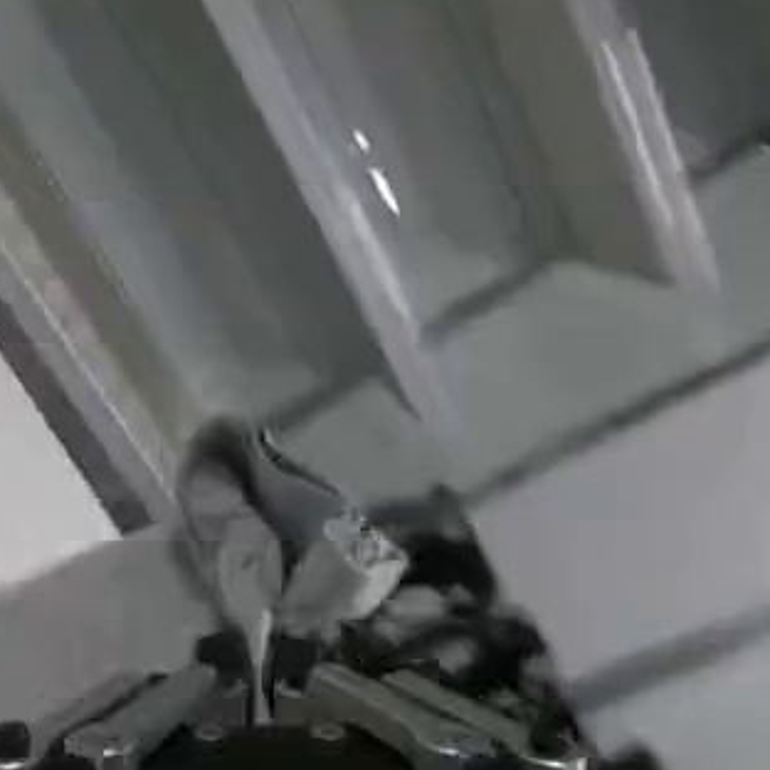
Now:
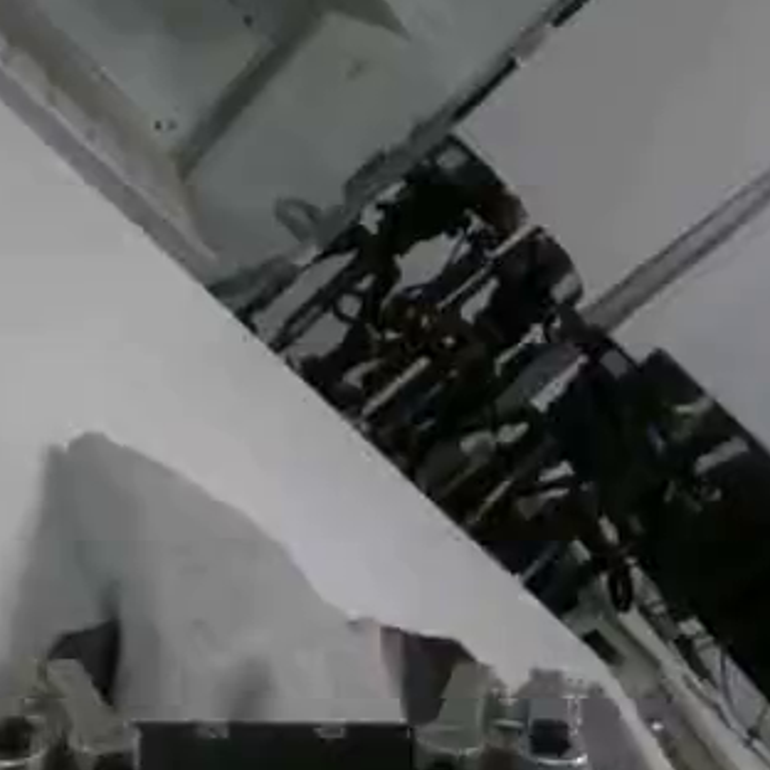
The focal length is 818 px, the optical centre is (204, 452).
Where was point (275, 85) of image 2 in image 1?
[314, 422]
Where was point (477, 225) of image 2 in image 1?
[457, 594]
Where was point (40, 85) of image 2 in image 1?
[112, 380]
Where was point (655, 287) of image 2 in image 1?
[644, 682]
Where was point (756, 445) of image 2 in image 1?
out of view
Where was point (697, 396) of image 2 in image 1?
out of view
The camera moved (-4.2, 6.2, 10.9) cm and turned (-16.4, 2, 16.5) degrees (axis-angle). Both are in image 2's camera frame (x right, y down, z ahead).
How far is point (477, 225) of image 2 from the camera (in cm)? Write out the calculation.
In image 1: (457, 594)
Lens distortion: small
Without the rotation = (457, 594) rotated by (16.4, -2, -16.5) degrees = (423, 288)
Disparity in y = 288 − 225 = 63 px
Pixels from centre = 288 − 452 = -164 px
Depth = (focal length × move down − pixels from centre × move ahead) ÷ disparity = (818 × 6.2 − (-164) × 10.9) ÷ 63 = (5071.6 − (-1787.6)) ÷ 63 = 6859.2 ÷ 63 = 108.9 cm
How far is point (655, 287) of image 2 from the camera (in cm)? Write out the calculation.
In image 1: (644, 682)
Lens distortion: small
Without the rotation = (644, 682) rotated by (16.4, -2, -16.5) degrees = (614, 319)
Disparity in x = 614 − 655 = -41 px
Pixels from centre = 614 − 204 = 410 px
Depth = (focal length × move right − pixels from centre × move ahead) ÷ disparity = (818 × (-4.2) − 410 × 10.9) ÷ (-41) = (-3435.6 − 4469) ÷ (-41) = -7904.6 ÷ (-41) = 192.8 cm
